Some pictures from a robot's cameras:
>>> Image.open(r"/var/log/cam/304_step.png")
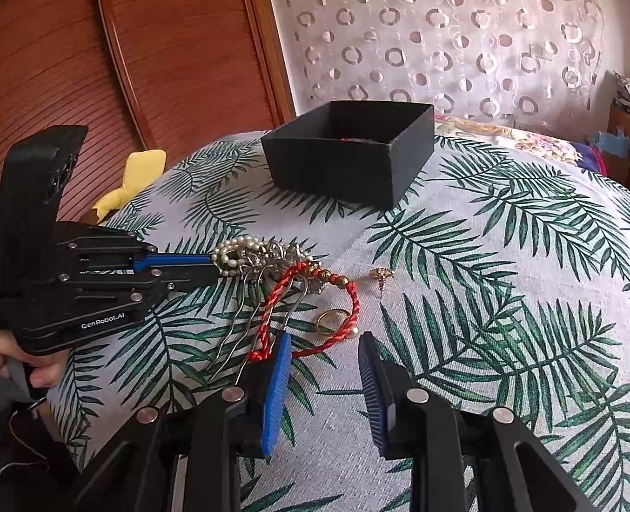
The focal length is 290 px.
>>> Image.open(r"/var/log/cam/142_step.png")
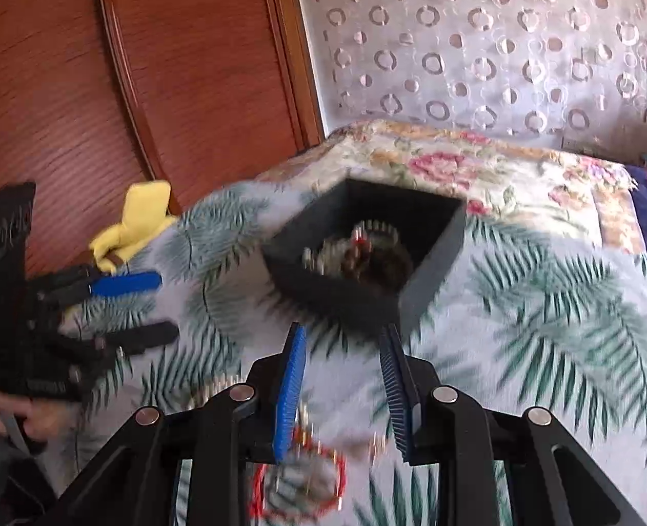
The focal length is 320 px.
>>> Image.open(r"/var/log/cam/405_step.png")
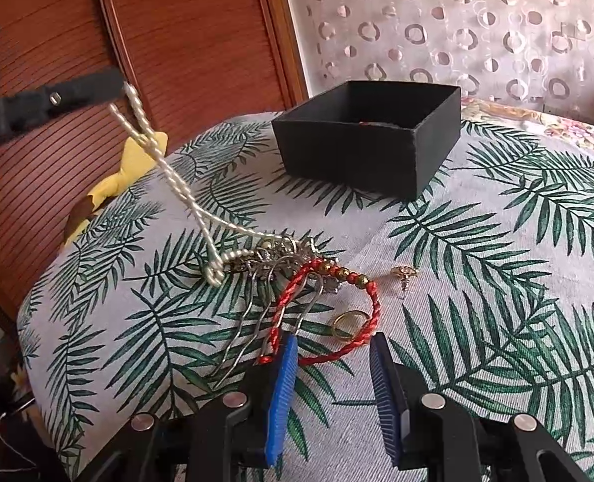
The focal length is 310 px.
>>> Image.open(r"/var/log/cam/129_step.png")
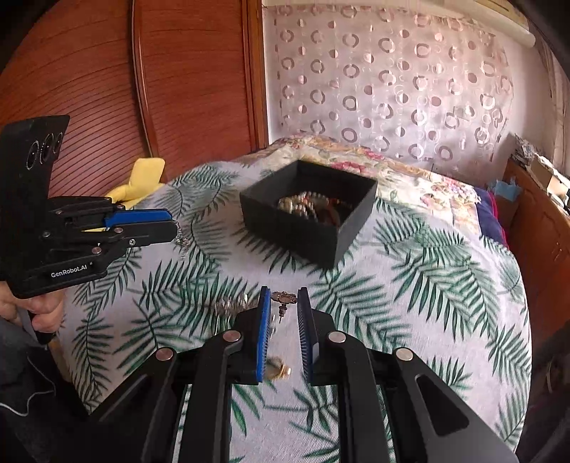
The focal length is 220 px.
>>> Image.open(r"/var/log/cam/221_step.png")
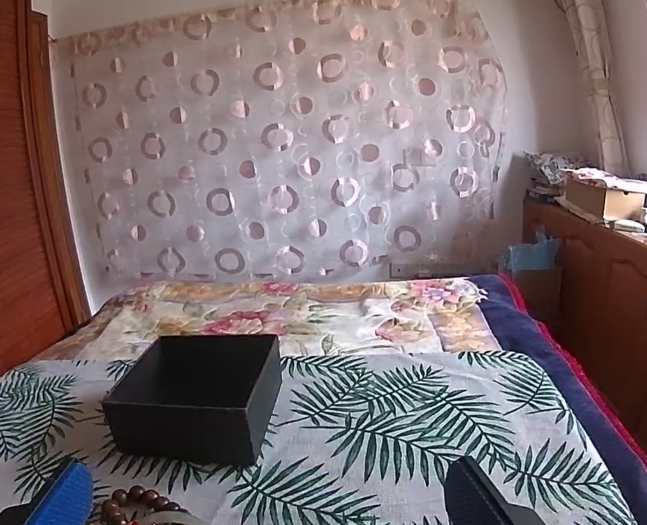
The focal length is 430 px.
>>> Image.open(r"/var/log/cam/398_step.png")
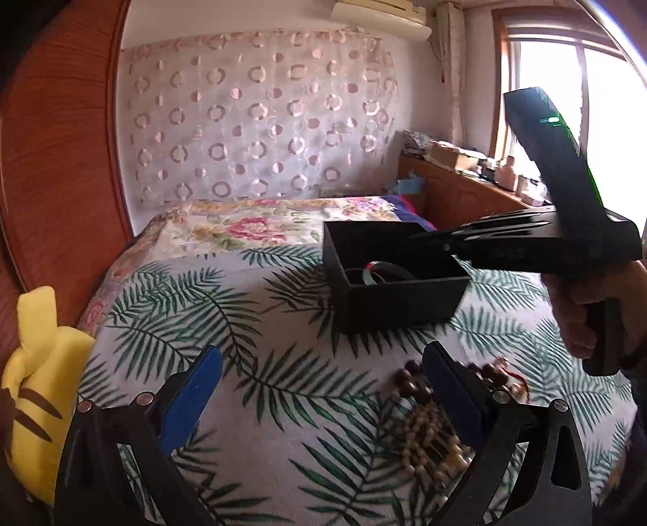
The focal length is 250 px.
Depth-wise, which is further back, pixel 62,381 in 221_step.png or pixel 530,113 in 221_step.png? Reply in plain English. Probably pixel 530,113 in 221_step.png.
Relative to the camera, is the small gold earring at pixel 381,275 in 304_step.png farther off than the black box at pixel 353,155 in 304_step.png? No
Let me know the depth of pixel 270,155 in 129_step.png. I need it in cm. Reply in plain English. It's roughly 113.2 cm from the lens.
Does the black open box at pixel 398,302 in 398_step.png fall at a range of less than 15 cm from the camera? No
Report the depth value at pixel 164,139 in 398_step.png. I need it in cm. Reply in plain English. It's about 145.3 cm away.
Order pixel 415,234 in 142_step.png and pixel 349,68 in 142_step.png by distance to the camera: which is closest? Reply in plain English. Closer: pixel 415,234 in 142_step.png
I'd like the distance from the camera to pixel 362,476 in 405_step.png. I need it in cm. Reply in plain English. About 9.3 cm from the camera.
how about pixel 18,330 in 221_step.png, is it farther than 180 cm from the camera No
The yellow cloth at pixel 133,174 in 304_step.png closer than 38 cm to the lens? No
